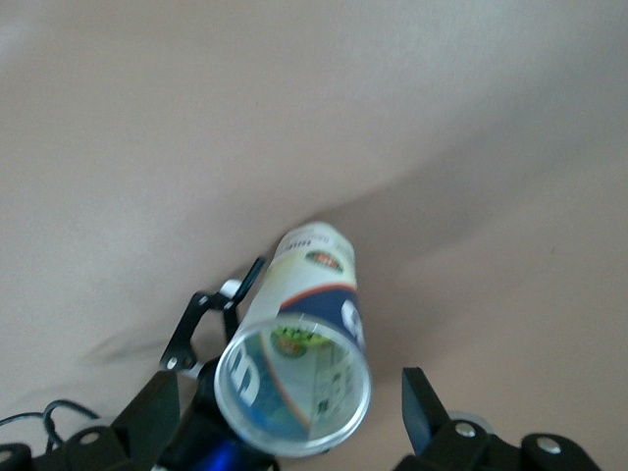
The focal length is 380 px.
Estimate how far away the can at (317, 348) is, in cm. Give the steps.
Physical span ≈ 7.5 cm
Edges: (247, 312), (369, 375)
Span in the image = √((369 − 247)² + (375 − 312)²) = 137 px
Distance = focal length × physical span / span in the image = 380 × 7.5 / 137 = 20.8 cm
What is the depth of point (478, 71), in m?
0.327
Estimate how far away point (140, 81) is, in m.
0.342
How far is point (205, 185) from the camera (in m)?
0.366
